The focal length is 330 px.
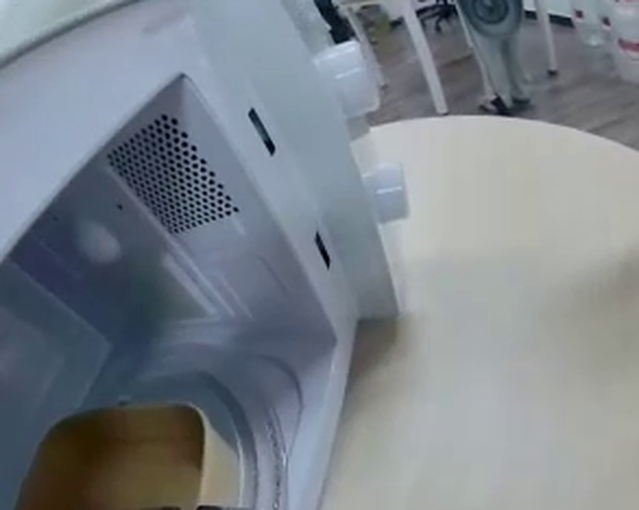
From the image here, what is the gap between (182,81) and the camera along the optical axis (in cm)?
11.9

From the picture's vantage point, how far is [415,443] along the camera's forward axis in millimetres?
201

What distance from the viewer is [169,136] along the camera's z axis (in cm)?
13.4

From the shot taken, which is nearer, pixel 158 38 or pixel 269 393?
pixel 158 38

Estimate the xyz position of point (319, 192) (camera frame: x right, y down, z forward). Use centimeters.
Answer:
(0.1, -3.5, 19.7)

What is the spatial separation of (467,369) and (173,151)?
0.743 ft

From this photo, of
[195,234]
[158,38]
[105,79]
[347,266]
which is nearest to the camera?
[105,79]

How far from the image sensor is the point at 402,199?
226 mm

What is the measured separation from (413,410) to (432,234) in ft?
0.58

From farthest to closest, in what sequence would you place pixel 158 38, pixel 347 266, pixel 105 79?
1. pixel 347 266
2. pixel 158 38
3. pixel 105 79

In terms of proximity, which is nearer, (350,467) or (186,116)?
(186,116)

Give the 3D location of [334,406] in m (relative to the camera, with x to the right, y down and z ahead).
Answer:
(0.014, 0.094, 0.203)

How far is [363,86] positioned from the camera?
183 millimetres

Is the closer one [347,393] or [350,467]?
[350,467]

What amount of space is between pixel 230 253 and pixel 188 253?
2.6 centimetres

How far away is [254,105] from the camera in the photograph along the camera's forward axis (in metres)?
0.15

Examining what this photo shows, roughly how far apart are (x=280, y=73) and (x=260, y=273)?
0.340ft

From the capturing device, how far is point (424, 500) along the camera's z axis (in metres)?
0.17

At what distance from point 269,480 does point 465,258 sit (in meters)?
0.24

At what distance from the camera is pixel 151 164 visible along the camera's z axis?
0.14 m

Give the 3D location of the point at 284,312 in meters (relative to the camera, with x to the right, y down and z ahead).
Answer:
(-0.021, 0.036, 0.211)

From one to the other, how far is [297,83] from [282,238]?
0.246 feet

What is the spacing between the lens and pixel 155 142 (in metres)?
0.14
